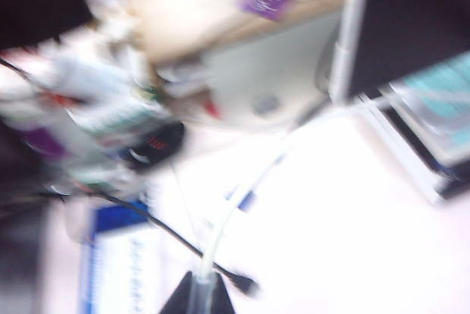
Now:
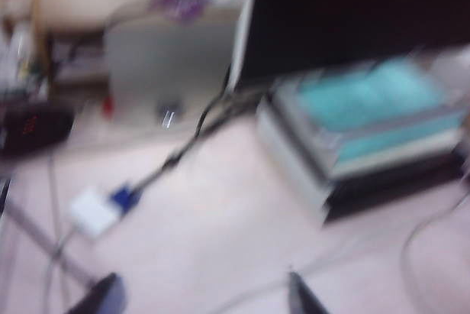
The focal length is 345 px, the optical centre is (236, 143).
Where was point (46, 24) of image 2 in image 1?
[152, 52]
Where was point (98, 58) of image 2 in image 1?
[198, 70]
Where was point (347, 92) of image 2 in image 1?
[460, 65]
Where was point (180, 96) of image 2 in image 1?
[276, 90]
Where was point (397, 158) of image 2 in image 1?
out of view
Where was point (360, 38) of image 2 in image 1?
out of view
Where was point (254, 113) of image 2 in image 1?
hidden
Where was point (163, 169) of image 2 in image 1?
[271, 166]
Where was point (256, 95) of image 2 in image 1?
hidden
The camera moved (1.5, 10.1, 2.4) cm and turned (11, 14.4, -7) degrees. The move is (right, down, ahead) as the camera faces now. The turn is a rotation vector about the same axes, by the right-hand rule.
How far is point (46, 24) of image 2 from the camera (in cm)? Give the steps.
Same point in image 1: (152, 52)
Lens distortion: small
With the camera's turn undone = (152, 52) rotated by (-11, -14.4, 7) degrees = (66, 100)
Shift in y = 100 - 24 = 76 px
Pixels from centre = 100 - 143 = -43 px
Depth = (focal length * move down - pixels from centre * move ahead) / shift = (345 * 10.1 - (-43) * 2.4) / 76 = (3484.5 - (-103.2)) / 76 = 3587.7 / 76 = 47.2 cm
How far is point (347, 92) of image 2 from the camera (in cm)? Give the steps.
Same point in image 1: (460, 65)
Lens distortion: small
With the camera's turn undone = (460, 65) rotated by (-11, -14.4, 7) degrees = (352, 157)
Shift in y = 157 - 92 = 65 px
Pixels from centre = 157 - 143 = 14 px
Depth = (focal length * move down - pixels from centre * move ahead) / shift = (345 * 10.1 - 14 * 2.4) / 65 = (3484.5 - 33.6) / 65 = 3450.9 / 65 = 53.1 cm
